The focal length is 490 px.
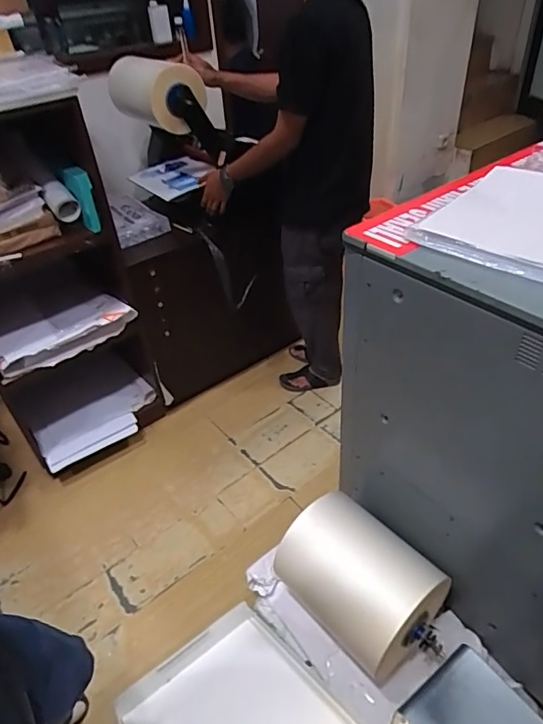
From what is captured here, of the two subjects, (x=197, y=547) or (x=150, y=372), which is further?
(x=150, y=372)

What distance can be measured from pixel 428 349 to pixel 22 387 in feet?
5.602

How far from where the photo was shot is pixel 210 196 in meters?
1.710

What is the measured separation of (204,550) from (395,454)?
76.1 centimetres

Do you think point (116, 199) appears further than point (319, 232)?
Yes

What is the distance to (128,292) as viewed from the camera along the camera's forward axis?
71.65 inches

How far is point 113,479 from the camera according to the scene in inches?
74.18

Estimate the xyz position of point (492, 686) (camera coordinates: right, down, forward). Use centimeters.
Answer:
(29.6, 43.5, 65.8)

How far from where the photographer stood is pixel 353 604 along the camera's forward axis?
3.632 feet

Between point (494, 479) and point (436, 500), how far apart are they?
0.613 ft

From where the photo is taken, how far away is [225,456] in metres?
1.882

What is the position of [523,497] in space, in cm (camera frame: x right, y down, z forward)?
(47.0, 25.3, 91.7)

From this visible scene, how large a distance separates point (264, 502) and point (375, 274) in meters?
1.053

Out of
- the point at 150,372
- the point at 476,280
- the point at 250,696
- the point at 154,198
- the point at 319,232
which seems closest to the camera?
the point at 476,280

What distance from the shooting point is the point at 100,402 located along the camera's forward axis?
6.616ft

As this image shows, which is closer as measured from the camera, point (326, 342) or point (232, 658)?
point (232, 658)

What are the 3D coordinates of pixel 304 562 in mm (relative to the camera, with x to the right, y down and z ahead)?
(82, 493, 1210)

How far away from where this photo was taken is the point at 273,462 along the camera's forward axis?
1.867 meters

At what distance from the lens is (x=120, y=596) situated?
1.506 m

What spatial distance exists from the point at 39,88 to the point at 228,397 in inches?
51.56

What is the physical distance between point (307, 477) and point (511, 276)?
45.67 inches

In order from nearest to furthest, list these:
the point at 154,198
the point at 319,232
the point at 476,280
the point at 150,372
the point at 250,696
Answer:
the point at 476,280 < the point at 250,696 < the point at 319,232 < the point at 154,198 < the point at 150,372

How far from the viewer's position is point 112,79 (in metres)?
1.691
